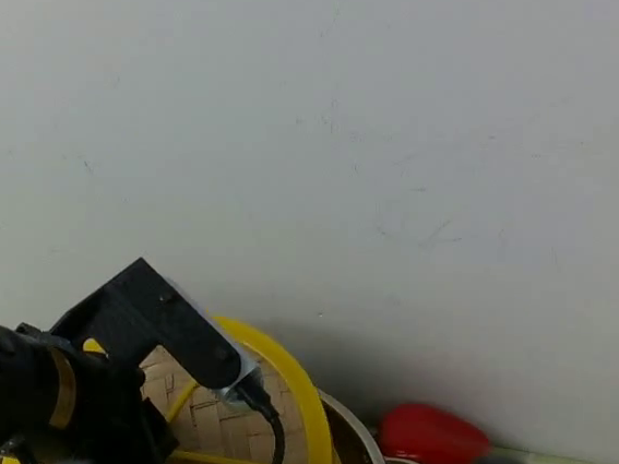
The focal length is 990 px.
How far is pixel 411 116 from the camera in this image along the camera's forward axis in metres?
0.618

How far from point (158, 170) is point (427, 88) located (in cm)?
21.1

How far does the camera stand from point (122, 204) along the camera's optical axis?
0.740m

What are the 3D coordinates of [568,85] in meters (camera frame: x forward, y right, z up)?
(0.575, 0.145, 0.082)

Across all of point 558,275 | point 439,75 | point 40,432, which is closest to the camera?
point 40,432

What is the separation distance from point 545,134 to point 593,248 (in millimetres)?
89

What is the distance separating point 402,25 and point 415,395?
0.314 metres

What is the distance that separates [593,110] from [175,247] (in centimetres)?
32.3

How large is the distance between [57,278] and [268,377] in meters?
0.230

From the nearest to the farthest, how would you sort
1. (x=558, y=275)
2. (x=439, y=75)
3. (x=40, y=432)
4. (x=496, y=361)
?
(x=40, y=432), (x=439, y=75), (x=558, y=275), (x=496, y=361)

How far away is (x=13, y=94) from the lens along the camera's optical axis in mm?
703

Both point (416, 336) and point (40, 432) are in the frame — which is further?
point (416, 336)

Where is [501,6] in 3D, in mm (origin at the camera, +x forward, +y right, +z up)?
(557, 105, 123)

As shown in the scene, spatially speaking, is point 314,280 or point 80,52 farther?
point 314,280

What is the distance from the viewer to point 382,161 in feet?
2.119

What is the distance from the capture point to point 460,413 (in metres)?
0.770

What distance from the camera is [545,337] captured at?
0.699m

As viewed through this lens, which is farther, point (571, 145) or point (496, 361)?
point (496, 361)

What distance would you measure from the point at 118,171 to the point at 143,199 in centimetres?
2.7

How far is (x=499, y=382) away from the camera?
2.421 feet

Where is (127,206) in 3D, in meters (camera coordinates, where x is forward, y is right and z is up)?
(0.738, -0.137, 0.019)

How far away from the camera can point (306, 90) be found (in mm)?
628

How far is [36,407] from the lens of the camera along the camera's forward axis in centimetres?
43.1
